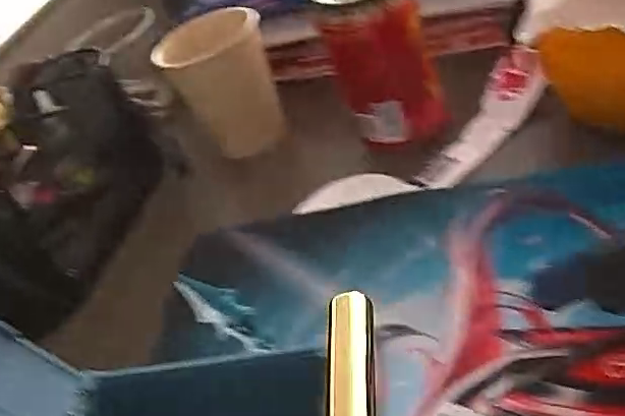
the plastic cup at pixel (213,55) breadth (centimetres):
6.4
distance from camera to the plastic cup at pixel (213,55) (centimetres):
46.8
